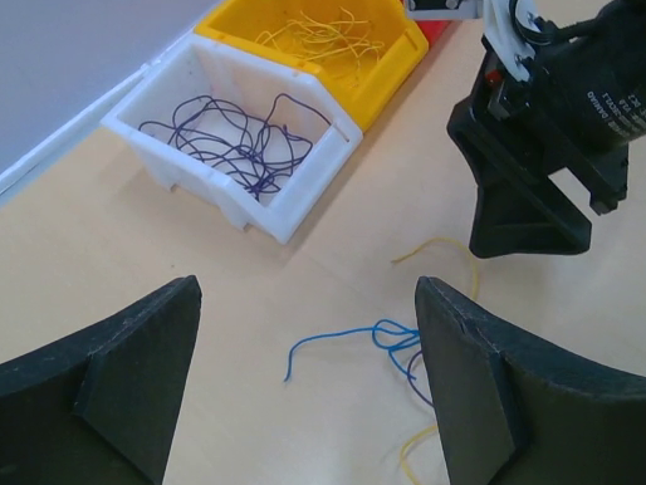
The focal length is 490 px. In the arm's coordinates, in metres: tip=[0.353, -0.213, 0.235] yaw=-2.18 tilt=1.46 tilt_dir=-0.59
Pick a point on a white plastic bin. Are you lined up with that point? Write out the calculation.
White plastic bin: at (200, 67)
Where the gripper would land, going straight down: (372, 429)
Offset right in the image ≈ -0.138 m
Offset up in the image ≈ 0.310 m
Image right, in the arm's axes = (cos(yaw), sin(yaw)) = (cos(-2.18), sin(-2.18)) = (-0.572, -0.820)
Image up, in the arm's axes = (-sin(yaw), cos(yaw)) = (0.820, -0.572)
Move = offset right × image right + offset up × image up = -0.138 × (-0.572, -0.820) + 0.310 × (0.820, -0.572) = (0.333, -0.064) m
Goal = tip + move = (0.353, -0.213) + (0.333, -0.064) = (0.686, -0.277) m
Distance to move = √(0.333² + (-0.064)²) = 0.339 m
Lined up (within 0.02 m)? 0.339 ≥ 0.02, so no
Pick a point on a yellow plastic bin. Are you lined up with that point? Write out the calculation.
Yellow plastic bin: at (339, 29)
Where the gripper would land, going straight down: (372, 429)
Offset right in the image ≈ -0.009 m
Offset up in the image ≈ 0.377 m
Image right, in the arm's axes = (cos(yaw), sin(yaw)) = (cos(-2.18), sin(-2.18)) = (-0.572, -0.820)
Image up, in the arm's axes = (-sin(yaw), cos(yaw)) = (0.820, -0.572)
Move = offset right × image right + offset up × image up = -0.009 × (-0.572, -0.820) + 0.377 × (0.820, -0.572) = (0.314, -0.208) m
Goal = tip + move = (0.353, -0.213) + (0.314, -0.208) = (0.667, -0.421) m
Distance to move = √(0.314² + (-0.208)²) = 0.377 m
Lined up (within 0.02 m)? 0.377 ≥ 0.02, so no
